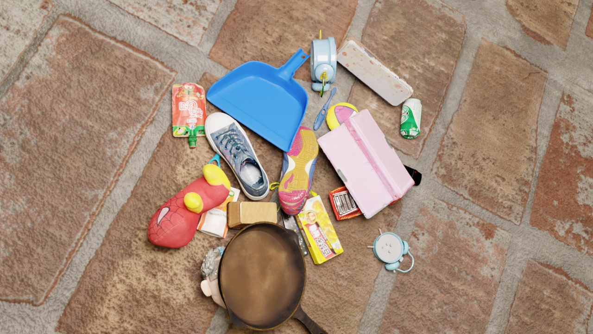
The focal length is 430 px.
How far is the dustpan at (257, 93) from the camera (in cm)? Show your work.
Opposite edges: (289, 58), (289, 150)
True size across the view ≈ 22.8 cm
Apparent size = 150 - 58 = 92 px
Depth = focal length × true size / apparent size = 430 × 22.8 / 92 = 106.6 cm
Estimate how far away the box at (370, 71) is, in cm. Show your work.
Opposite edges: (341, 44), (407, 99)
True size across the view ≈ 22.6 cm
Apparent size = √((407 - 341)² + (99 - 44)²) = 86 px
Depth = focal length × true size / apparent size = 430 × 22.6 / 86 = 113.0 cm
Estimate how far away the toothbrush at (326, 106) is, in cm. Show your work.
Opposite edges: (333, 87), (315, 130)
True size across the view ≈ 12.2 cm
Apparent size = √((333 - 315)² + (130 - 87)²) = 47 px
Depth = focal length × true size / apparent size = 430 × 12.2 / 47 = 111.6 cm
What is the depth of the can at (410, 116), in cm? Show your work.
Opposite edges: (412, 98), (409, 138)
True size across the view ≈ 11.0 cm
Apparent size = √((412 - 409)² + (138 - 98)²) = 40 px
Depth = focal length × true size / apparent size = 430 × 11.0 / 40 = 118.2 cm
